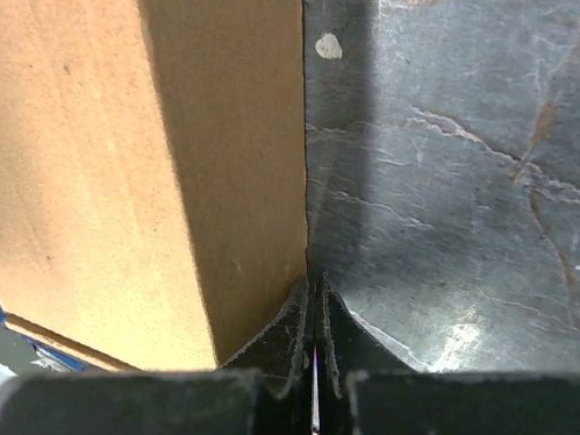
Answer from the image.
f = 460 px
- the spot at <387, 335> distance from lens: 5.8 in.
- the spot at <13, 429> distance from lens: 1.3 in.
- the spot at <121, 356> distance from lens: 5.3 in.
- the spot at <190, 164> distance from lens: 3.5 in.
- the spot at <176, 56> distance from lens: 3.2 in.
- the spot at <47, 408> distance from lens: 1.3 in.
